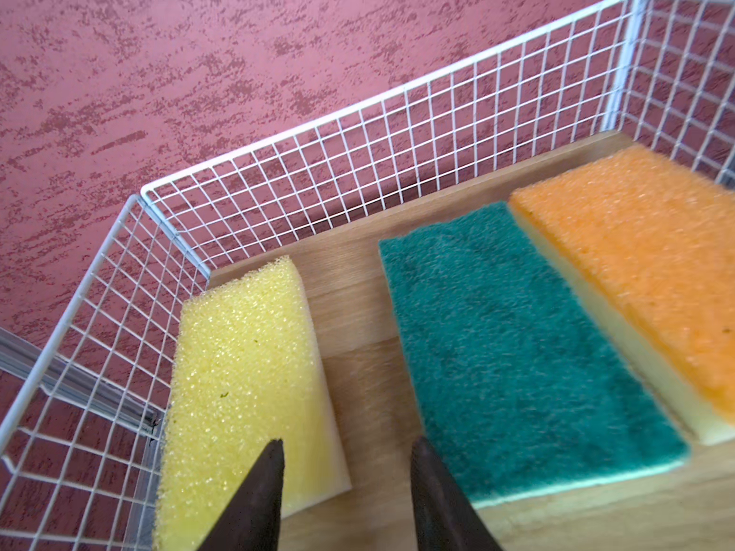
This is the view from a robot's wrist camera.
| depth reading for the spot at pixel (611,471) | 10 cm |
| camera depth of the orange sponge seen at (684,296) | 12 cm |
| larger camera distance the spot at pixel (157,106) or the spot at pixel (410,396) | the spot at pixel (157,106) |
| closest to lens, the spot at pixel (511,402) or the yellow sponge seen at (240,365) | the spot at pixel (511,402) |
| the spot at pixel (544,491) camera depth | 10 cm |
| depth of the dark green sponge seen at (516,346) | 12 cm |
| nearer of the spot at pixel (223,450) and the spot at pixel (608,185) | the spot at pixel (223,450) |
